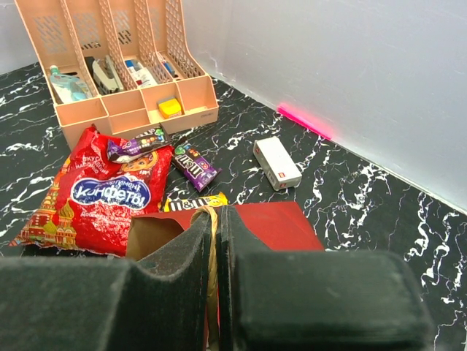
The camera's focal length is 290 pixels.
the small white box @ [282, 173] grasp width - 61 millimetres.
